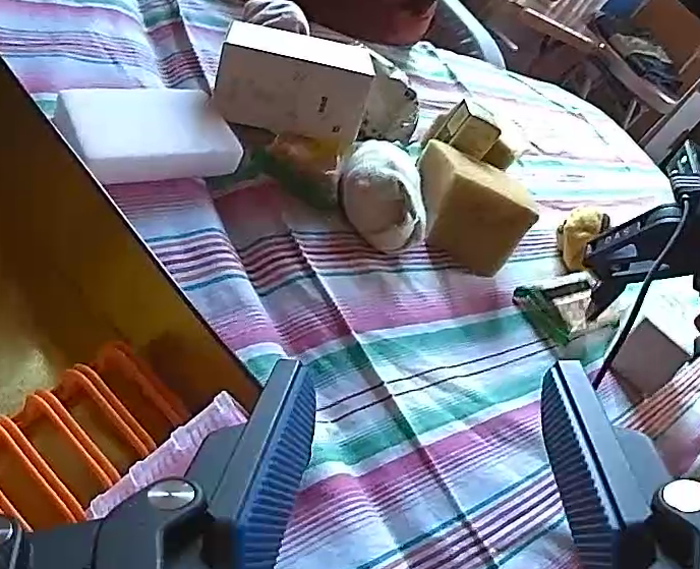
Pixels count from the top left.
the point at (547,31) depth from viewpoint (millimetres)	1235
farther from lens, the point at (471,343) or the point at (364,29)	point at (364,29)
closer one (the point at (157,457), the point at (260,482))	point at (260,482)
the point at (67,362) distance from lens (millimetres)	234
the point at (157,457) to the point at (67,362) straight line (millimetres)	83
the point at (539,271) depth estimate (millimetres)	494
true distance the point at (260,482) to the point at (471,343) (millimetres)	300
